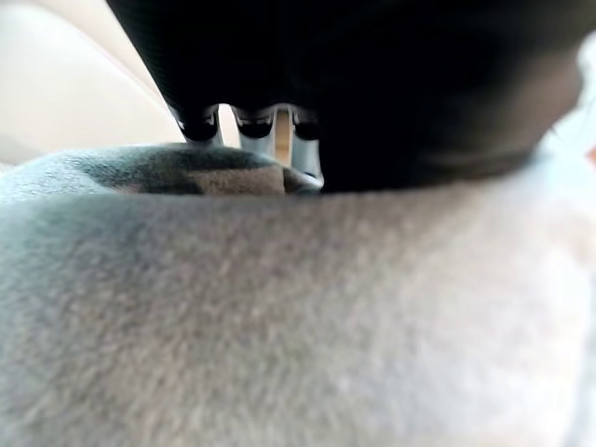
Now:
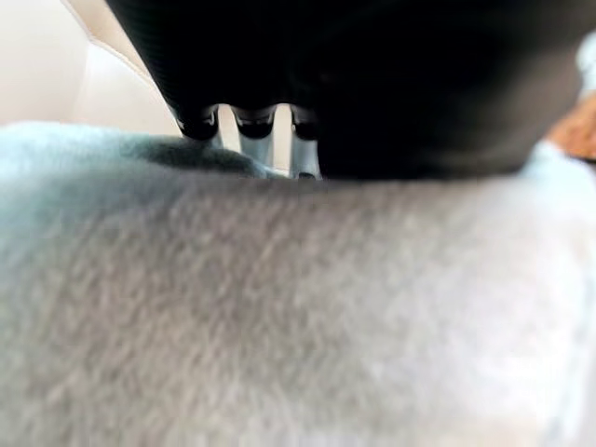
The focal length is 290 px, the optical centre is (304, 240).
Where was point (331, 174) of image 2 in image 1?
on the gripper
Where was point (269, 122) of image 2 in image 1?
on the gripper
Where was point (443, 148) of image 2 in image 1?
on the gripper
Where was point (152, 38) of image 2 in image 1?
on the gripper
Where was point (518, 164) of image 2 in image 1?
on the gripper
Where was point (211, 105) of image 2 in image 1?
on the gripper
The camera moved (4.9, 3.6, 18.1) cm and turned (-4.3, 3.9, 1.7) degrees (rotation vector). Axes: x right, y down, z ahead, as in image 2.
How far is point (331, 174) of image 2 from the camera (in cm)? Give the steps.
In image 1: it moves with the camera, so can't triangulate
Depth by eye ≈ 7.9 cm
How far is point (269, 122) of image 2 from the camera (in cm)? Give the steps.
In image 1: it moves with the camera, so can't triangulate
Depth by eye ≈ 10.7 cm
